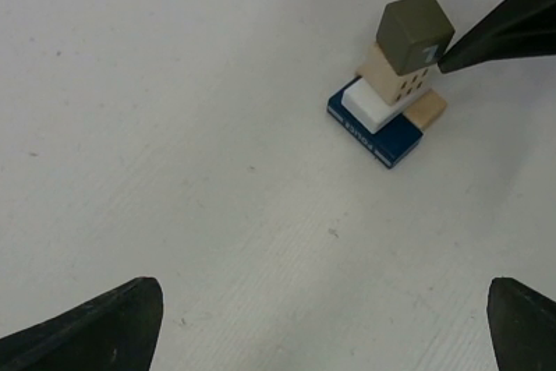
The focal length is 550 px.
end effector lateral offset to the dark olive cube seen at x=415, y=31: Right 4.6 cm
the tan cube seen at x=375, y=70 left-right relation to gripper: Right
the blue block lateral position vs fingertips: Right 4.3 cm
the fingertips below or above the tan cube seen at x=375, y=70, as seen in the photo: Below
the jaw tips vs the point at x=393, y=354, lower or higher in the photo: Higher
